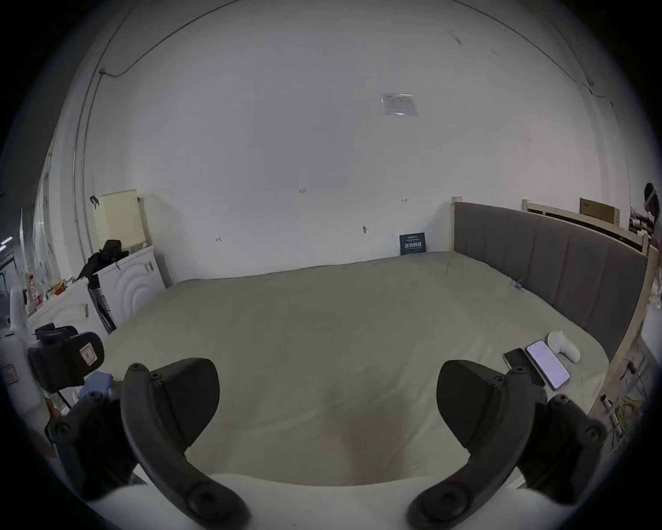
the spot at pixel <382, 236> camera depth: 47 inches.
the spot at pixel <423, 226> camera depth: 46 inches.
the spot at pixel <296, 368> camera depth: 18 inches.
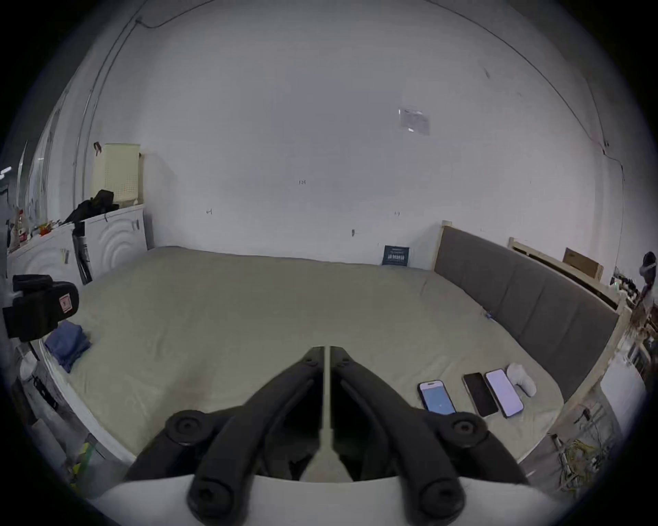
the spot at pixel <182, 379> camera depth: 12 inches.
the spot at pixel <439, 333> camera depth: 22 inches.
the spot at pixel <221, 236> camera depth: 47 inches.
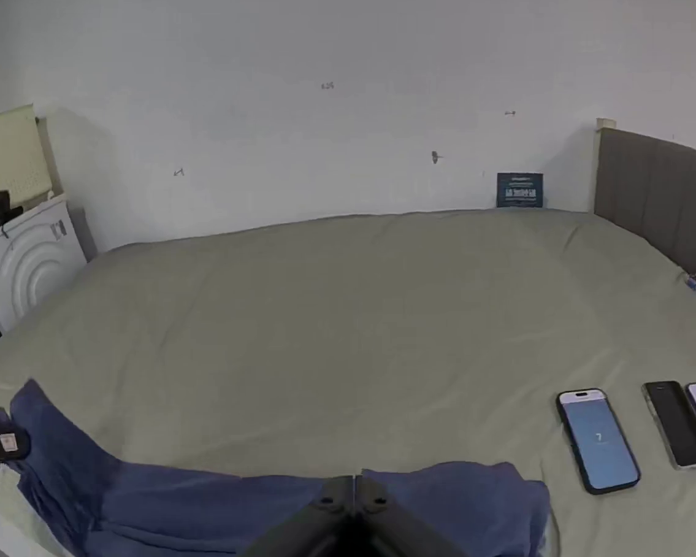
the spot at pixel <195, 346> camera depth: 23 inches.
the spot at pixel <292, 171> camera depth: 49 inches.
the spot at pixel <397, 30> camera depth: 38 inches.
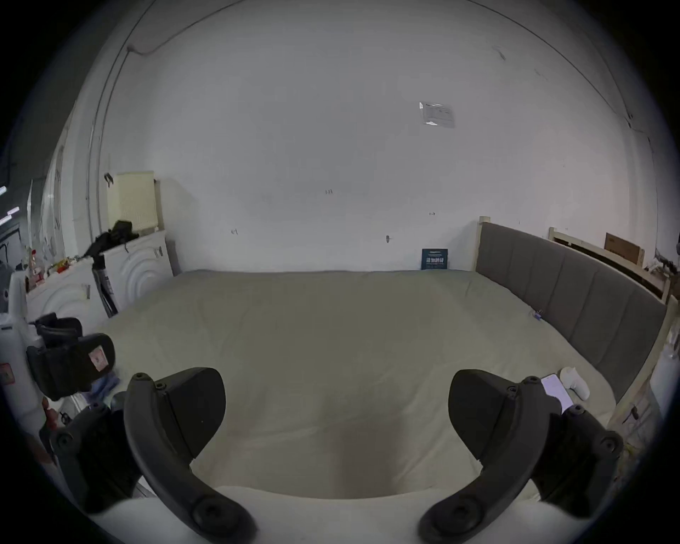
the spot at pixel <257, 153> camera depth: 40 inches.
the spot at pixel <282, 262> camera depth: 49 inches.
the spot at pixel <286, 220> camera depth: 46 inches.
